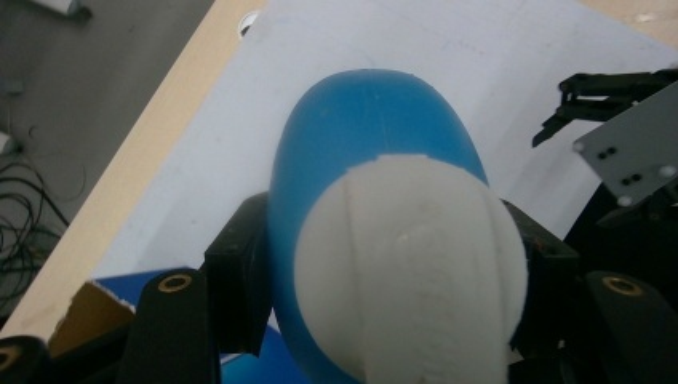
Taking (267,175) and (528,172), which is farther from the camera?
(267,175)

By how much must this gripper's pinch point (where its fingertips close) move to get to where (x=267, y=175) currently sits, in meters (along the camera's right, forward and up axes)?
(-0.108, 0.364, 0.031)

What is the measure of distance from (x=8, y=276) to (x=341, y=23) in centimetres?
156.9

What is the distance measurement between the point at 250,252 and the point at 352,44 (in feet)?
1.507

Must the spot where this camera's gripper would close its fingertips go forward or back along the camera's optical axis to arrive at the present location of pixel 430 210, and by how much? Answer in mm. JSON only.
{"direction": "back", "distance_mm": 58}

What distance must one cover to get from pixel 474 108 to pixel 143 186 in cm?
48.3

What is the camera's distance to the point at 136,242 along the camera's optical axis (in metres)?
0.500

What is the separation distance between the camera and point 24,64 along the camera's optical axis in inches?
52.98

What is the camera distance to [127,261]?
0.500 meters

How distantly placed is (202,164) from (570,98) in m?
0.441

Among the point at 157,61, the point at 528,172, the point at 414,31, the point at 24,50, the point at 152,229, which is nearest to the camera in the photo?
the point at 528,172

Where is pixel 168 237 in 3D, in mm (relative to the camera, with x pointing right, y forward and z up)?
(-243, 492, -64)

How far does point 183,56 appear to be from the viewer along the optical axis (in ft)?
1.738

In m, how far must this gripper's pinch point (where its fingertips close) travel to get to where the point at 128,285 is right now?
0.333

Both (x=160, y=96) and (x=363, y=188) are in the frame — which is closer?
(x=363, y=188)

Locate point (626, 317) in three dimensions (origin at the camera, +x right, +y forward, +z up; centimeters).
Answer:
(4.9, 5.9, -2.1)

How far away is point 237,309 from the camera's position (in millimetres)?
72

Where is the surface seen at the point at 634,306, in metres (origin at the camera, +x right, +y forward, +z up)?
(0.052, 0.061, -0.020)

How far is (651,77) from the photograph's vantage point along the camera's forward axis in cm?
23.1

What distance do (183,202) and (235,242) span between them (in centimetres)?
46.5

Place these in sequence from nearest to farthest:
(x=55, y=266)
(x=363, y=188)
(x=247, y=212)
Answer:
(x=363, y=188), (x=247, y=212), (x=55, y=266)

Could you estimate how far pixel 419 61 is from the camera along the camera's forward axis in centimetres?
46.0

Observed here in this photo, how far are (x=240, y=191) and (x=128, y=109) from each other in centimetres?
105.2

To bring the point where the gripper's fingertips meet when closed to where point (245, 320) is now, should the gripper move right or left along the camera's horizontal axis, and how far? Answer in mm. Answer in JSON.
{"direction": "left", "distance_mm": 29}

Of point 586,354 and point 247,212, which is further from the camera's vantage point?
point 247,212

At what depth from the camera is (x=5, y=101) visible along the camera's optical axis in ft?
4.417

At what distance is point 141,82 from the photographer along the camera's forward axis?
49.74 inches
